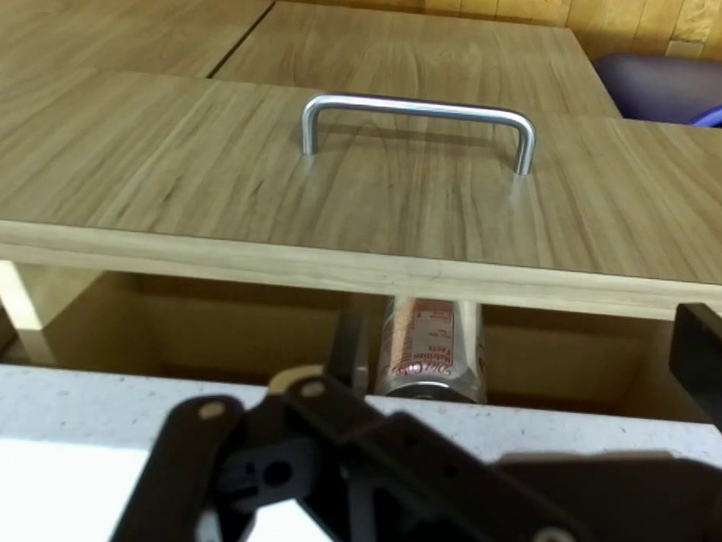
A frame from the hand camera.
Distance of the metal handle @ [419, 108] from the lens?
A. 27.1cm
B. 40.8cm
A.
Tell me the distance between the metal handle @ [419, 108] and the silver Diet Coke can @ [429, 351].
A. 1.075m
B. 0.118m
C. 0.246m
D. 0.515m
B.
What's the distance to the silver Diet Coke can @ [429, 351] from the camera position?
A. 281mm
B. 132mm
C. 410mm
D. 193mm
A.
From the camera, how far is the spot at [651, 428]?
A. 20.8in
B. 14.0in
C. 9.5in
C.
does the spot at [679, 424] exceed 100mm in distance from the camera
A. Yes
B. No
A.
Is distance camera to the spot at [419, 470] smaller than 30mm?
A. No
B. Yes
A.
